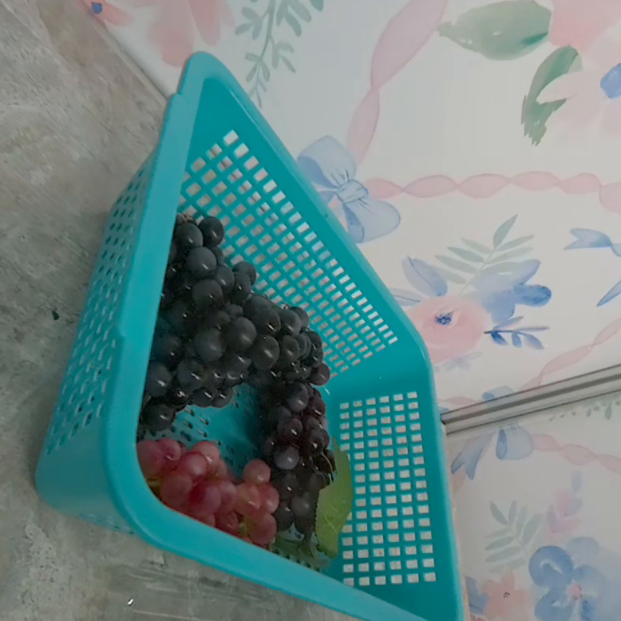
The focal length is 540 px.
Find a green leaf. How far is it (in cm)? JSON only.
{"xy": [504, 29], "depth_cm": 43.5}
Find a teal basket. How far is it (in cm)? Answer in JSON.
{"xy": [222, 168], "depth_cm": 35.3}
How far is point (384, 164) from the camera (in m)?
0.54
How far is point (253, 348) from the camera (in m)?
0.32
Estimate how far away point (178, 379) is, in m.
0.32
